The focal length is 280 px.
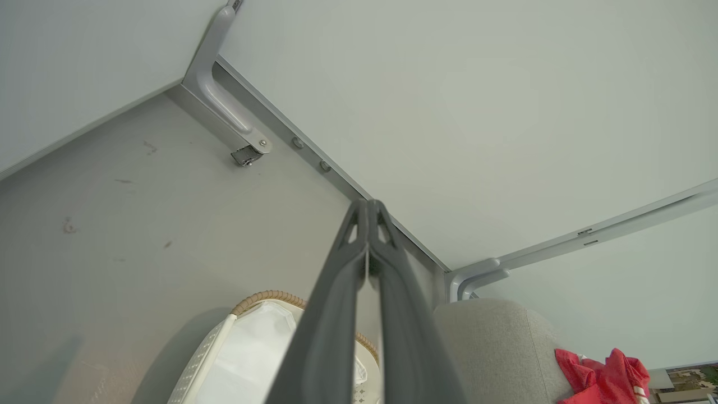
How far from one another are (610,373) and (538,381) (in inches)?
5.09

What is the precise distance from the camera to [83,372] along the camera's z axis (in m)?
0.308

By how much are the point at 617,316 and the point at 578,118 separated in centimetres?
84.9

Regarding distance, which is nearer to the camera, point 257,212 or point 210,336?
point 210,336

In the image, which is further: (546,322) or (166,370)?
(546,322)

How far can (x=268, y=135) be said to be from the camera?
2.368ft

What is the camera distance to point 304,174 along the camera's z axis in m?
0.753

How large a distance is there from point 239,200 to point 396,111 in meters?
0.391

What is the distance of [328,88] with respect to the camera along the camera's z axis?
60.7 centimetres

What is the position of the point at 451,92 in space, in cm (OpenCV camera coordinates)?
(19.0, -20.3, 56.4)

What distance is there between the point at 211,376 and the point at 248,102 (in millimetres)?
605

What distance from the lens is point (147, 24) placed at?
1.024ft

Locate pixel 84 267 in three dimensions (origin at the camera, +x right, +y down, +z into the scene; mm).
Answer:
(-380, 107, 355)

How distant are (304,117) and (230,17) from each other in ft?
0.875

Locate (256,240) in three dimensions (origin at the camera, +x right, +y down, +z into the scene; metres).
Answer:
(-0.214, 0.102, 0.560)

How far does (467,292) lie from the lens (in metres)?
0.946

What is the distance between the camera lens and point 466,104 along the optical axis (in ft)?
1.874

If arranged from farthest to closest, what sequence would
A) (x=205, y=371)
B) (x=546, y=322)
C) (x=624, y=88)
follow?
(x=546, y=322) > (x=624, y=88) > (x=205, y=371)

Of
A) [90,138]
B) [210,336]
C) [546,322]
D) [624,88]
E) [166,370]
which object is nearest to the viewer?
[210,336]

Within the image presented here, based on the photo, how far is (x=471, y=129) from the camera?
60.7 centimetres

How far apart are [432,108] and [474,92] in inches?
3.44

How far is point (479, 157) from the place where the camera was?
2.119ft

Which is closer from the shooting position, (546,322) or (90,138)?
(90,138)
